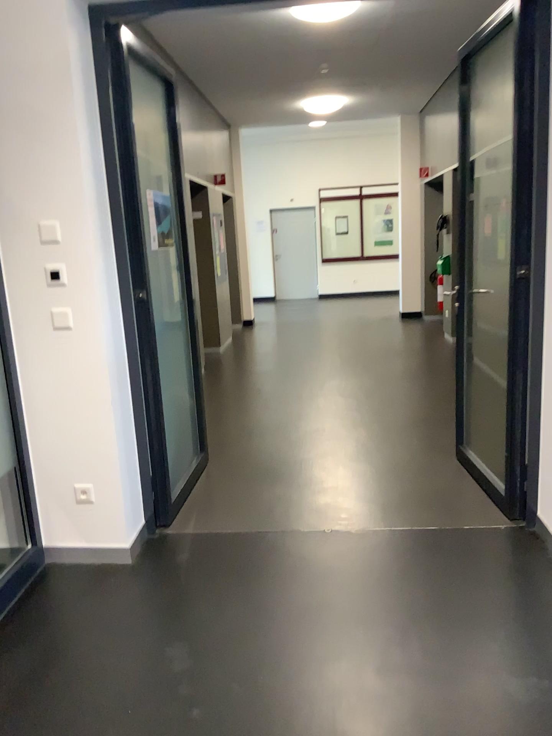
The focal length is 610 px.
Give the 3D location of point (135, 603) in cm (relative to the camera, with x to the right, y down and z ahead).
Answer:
(-58, 97, 251)

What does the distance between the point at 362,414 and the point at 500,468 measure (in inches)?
66.2

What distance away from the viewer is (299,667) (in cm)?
208

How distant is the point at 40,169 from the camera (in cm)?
251

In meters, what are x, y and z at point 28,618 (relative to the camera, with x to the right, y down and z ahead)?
(-0.99, 1.01, 2.45)

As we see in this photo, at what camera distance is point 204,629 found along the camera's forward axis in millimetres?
2312

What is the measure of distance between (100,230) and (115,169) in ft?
0.96

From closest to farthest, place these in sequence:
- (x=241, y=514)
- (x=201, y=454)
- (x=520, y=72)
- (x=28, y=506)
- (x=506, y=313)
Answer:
(x=520, y=72) < (x=28, y=506) < (x=506, y=313) < (x=241, y=514) < (x=201, y=454)

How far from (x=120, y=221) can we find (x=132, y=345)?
0.57m

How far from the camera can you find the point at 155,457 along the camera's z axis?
10.1ft

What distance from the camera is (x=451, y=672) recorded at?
6.62 ft

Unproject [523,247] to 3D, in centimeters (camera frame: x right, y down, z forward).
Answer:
(109, -53, 273)

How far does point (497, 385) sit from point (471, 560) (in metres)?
1.12

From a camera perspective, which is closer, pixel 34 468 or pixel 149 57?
pixel 34 468

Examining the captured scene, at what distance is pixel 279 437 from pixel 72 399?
2012 mm

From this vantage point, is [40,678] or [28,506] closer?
[40,678]

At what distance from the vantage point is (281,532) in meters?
3.05

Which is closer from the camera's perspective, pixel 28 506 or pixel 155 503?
pixel 28 506

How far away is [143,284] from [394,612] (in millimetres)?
1800

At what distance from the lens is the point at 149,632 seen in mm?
2320

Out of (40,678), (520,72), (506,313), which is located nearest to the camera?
(40,678)

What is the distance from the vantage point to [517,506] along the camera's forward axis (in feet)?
9.76

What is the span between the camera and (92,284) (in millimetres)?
2586
